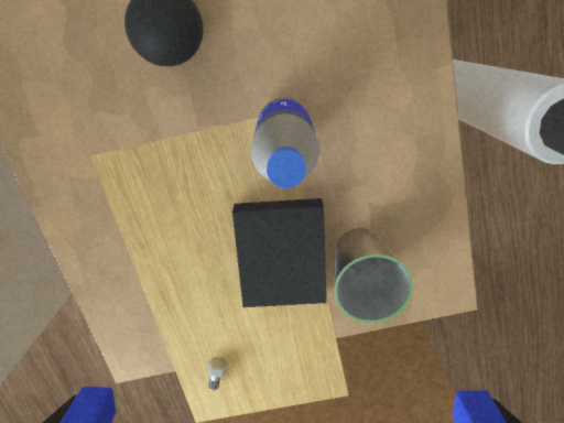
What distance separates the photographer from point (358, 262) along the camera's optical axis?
0.569 meters

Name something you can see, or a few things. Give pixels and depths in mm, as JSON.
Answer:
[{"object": "ball", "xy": [164, 30], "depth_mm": 403}, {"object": "bottle", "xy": [284, 141], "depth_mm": 360}, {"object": "box", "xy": [281, 252], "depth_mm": 536}, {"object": "cup", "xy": [369, 278], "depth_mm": 554}, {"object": "bolt", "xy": [216, 371], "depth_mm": 606}]

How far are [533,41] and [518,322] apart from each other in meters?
0.946

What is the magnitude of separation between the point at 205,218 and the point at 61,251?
189mm

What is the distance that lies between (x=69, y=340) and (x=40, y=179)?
1.300 meters

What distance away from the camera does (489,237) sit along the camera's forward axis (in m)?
1.482

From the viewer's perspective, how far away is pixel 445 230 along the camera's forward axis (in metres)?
0.558

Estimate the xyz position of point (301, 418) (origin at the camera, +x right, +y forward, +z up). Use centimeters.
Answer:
(4.1, 96.5, -44.1)

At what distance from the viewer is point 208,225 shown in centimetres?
55.3

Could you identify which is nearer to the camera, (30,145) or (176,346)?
(30,145)

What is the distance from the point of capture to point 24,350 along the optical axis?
2.642ft

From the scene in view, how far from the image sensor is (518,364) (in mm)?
1677

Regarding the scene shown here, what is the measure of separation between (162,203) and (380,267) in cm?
27.6

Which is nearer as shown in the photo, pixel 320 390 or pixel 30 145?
pixel 30 145

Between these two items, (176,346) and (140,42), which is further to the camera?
(176,346)

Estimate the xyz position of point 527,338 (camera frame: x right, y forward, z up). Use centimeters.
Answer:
(88.7, 163.4, -46.0)

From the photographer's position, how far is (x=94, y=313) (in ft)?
1.970

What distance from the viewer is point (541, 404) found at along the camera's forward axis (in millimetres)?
1751
